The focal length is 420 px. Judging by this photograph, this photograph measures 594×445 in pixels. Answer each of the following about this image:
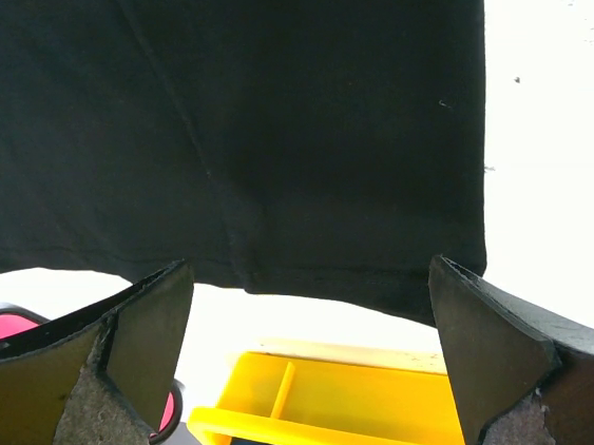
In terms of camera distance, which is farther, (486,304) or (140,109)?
(140,109)

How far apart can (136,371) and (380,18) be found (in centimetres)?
12.5

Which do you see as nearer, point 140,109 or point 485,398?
point 485,398

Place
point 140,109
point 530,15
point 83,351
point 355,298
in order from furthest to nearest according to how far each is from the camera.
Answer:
point 355,298, point 140,109, point 530,15, point 83,351

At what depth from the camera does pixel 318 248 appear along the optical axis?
20.5 centimetres

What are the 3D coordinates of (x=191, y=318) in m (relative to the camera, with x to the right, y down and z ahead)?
(-0.077, 0.071, 0.307)

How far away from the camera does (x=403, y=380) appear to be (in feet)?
0.859

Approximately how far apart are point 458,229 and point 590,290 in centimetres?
7.1

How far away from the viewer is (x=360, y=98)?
0.150m

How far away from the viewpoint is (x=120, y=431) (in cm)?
9.6

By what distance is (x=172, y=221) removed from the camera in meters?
0.230

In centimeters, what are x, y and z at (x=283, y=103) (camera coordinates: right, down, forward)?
(-0.5, -4.6, 15.9)

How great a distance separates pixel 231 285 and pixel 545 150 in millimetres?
178

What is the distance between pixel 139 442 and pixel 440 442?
0.588ft

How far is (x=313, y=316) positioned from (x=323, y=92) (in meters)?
0.152

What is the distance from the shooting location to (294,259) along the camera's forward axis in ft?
0.703

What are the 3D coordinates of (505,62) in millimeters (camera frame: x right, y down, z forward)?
(68, -52, 130)

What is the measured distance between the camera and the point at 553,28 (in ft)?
0.393

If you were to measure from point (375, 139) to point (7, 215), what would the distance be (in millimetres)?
252

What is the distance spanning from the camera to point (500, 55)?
0.129m

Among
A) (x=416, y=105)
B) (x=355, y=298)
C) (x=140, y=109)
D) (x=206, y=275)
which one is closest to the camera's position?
(x=416, y=105)

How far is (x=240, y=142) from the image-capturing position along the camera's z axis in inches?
6.95

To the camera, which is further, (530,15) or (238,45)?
(238,45)
